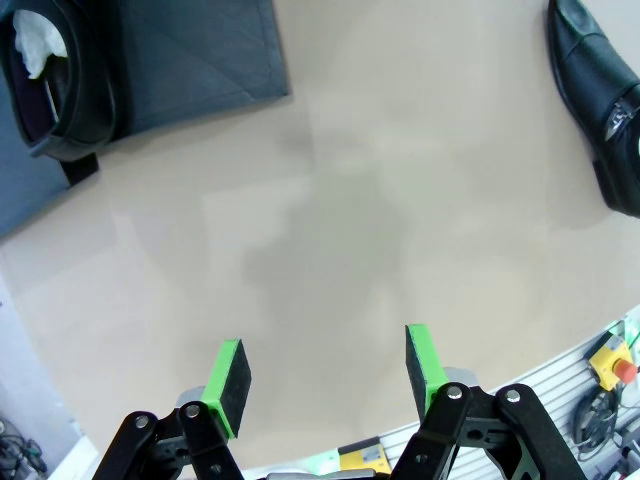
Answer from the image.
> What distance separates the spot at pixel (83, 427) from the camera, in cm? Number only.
39
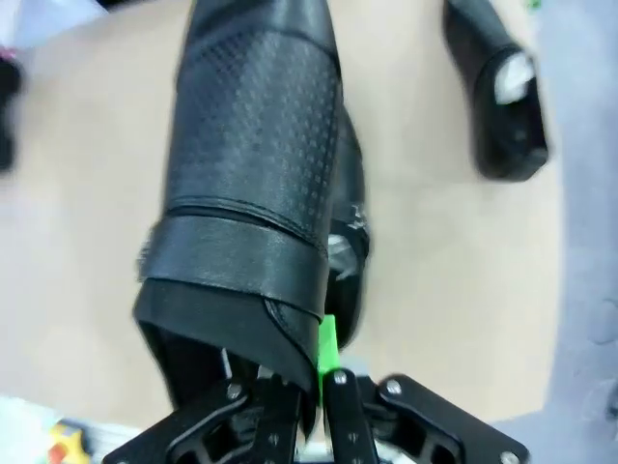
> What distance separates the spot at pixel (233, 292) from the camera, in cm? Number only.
10
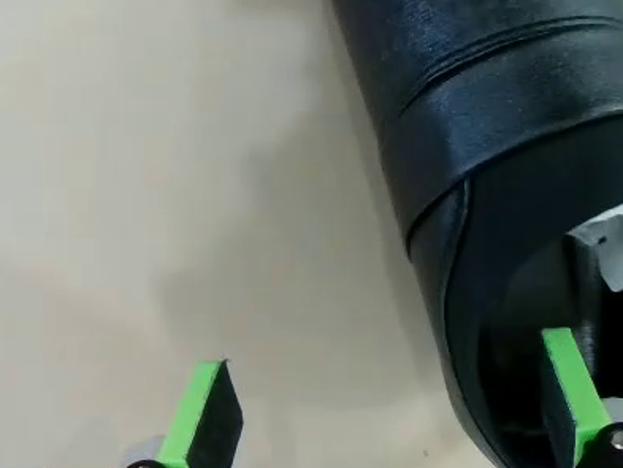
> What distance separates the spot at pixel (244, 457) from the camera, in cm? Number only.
24
